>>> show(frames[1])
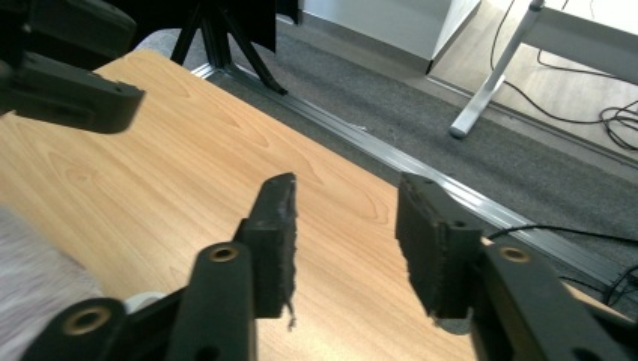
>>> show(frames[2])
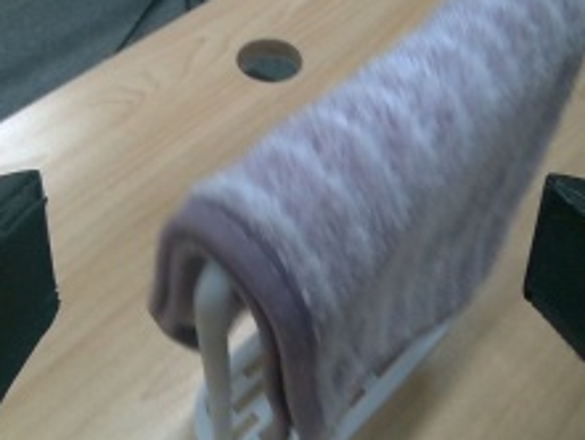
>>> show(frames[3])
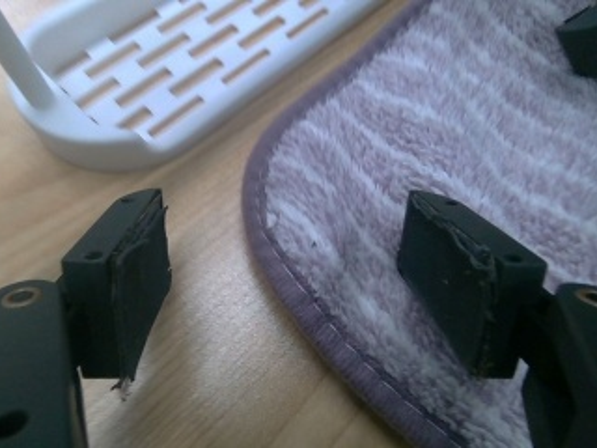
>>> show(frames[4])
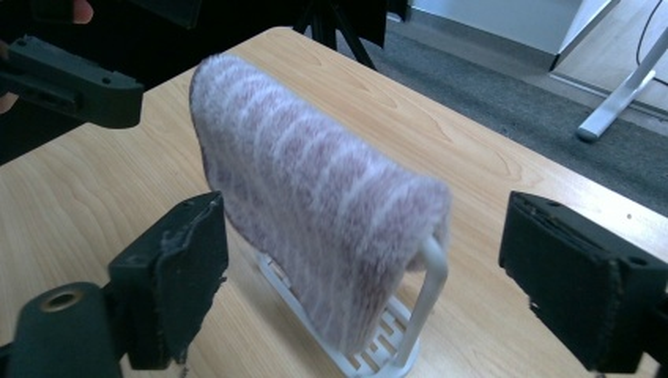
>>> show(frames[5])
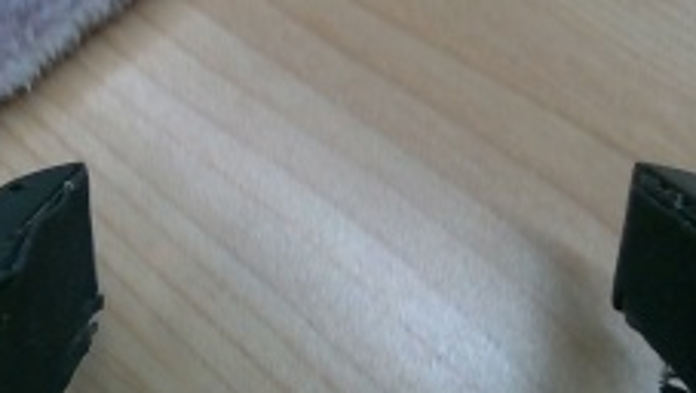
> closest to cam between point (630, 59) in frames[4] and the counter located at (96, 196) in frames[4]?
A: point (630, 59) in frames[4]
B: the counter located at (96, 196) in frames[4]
B
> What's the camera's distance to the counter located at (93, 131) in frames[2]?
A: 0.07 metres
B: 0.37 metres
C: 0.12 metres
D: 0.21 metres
B
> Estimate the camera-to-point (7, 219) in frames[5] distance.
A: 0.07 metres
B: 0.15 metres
A
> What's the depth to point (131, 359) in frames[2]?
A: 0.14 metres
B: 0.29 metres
B
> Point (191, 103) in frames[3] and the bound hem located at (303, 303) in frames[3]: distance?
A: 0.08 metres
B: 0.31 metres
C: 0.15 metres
A
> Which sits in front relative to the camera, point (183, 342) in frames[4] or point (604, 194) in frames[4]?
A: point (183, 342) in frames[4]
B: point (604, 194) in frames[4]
A
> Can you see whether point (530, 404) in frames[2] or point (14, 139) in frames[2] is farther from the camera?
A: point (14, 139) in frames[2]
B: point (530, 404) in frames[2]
A
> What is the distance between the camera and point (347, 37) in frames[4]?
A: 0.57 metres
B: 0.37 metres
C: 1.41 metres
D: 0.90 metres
C
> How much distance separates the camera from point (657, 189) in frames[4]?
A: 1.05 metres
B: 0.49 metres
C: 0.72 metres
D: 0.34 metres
A
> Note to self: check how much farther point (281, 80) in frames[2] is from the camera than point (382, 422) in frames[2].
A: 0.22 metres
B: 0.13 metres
B
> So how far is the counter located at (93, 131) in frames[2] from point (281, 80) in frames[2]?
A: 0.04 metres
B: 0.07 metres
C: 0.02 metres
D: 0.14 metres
D
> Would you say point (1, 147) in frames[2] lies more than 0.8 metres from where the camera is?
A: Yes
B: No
B
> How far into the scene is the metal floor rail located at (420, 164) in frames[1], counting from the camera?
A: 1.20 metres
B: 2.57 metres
A
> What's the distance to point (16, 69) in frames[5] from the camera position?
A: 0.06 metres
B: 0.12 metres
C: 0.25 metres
B
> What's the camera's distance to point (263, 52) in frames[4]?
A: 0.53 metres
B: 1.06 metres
A
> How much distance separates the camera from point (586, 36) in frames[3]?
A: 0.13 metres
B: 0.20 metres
A
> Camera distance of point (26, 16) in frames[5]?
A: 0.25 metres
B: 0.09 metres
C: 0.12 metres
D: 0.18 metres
C
